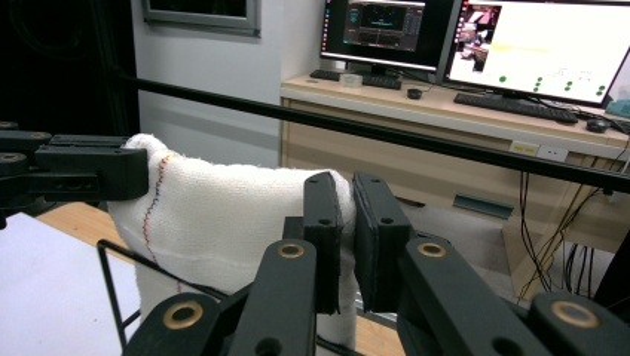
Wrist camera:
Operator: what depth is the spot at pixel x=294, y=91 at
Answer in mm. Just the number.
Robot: 1391
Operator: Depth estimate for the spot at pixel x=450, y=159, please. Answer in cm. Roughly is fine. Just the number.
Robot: 128
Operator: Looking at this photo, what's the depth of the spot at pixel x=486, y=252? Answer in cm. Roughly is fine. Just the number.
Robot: 164
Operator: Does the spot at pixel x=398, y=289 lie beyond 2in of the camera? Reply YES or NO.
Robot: YES
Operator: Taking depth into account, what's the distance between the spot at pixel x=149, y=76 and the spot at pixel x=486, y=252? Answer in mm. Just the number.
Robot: 1966
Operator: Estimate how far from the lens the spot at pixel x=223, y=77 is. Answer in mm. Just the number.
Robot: 1503
